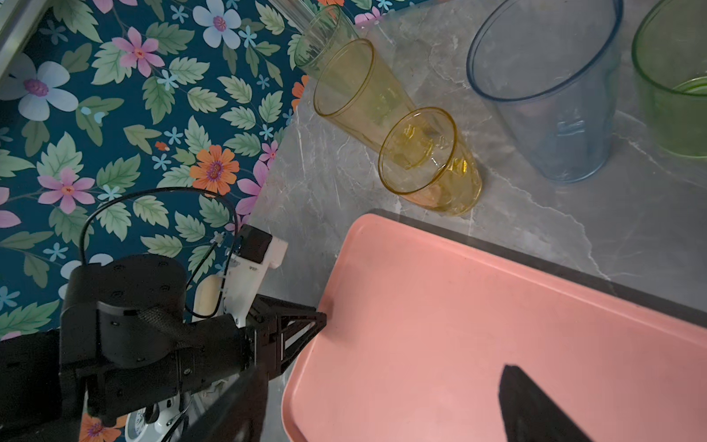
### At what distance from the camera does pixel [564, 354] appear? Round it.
about 0.22m

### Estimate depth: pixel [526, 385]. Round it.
about 0.08m

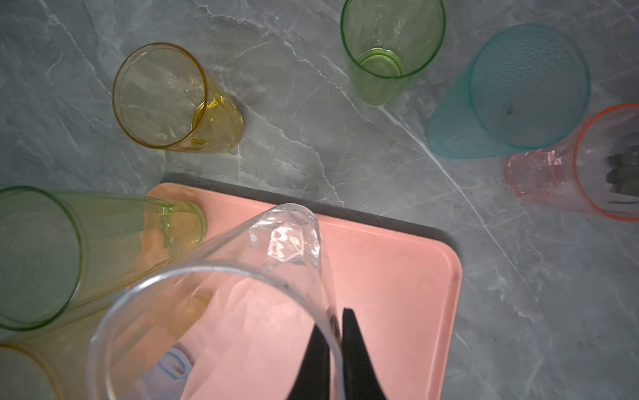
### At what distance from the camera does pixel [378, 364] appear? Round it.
about 0.26m

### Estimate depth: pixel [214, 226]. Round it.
about 0.27m

